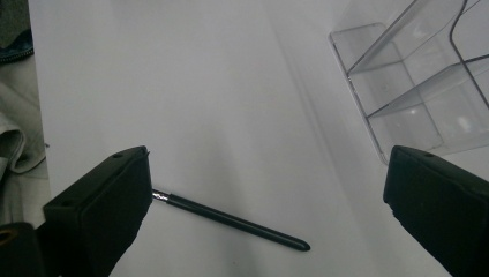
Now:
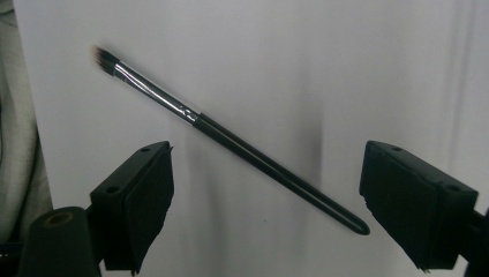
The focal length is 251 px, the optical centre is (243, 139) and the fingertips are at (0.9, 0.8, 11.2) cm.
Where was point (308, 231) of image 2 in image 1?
[266, 261]
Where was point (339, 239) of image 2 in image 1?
[292, 261]
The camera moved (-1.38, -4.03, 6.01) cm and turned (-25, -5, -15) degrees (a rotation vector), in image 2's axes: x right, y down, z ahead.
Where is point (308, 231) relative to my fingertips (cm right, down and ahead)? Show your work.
In image 1: (266, 261)
Lens distortion: small
With the camera's turn undone = (266, 261) rotated by (25, 5, 15) degrees = (269, 149)
Disparity in y = 149 - 231 = -82 px
Pixels from centre = 149 - 139 = 10 px
Depth = (focal length * move down - pixels from centre * move ahead) / disparity = (251 * (-4.03) - 10 * 6.01) / (-82) = (-1011.53 - 60.1) / (-82) = -1071.63 / (-82) = 13.1 cm
Right of the camera = (x - centre x) * depth / focal length = (308 - 243) * 13.1 / 251 = 3.4 cm
Down from the camera = (y - centre y) * depth / focal length = (231 - 139) * 13.1 / 251 = 4.8 cm
From the fingertips = (right, down, depth) - fingertips = (3.4, 4.8, 13.1) - (0.9, 0.8, 11.2) = (2.5, 4.0, 1.9) cm
Would closing now pinch that exact spot? no
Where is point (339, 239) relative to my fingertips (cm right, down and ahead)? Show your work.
In image 1: (292, 261)
Lens distortion: small
With the camera's turn undone = (292, 261) rotated by (25, 5, 15) degrees = (292, 155)
Disparity in y = 155 - 239 = -84 px
Pixels from centre = 155 - 139 = 16 px
Depth = (focal length * move down - pixels from centre * move ahead) / disparity = (251 * (-4.03) - 16 * 6.01) / (-84) = (-1011.53 - 96.16) / (-84) = -1107.69 / (-84) = 13.2 cm
Right of the camera = (x - centre x) * depth / focal length = (339 - 243) * 13.2 / 251 = 5.0 cm
Down from the camera = (y - centre y) * depth / focal length = (239 - 139) * 13.2 / 251 = 5.3 cm
From the fingertips = (right, down, depth) - fingertips = (5.0, 5.3, 13.2) - (0.9, 0.8, 11.2) = (4.1, 4.5, 2.0) cm
Would closing now pinch that exact spot? no
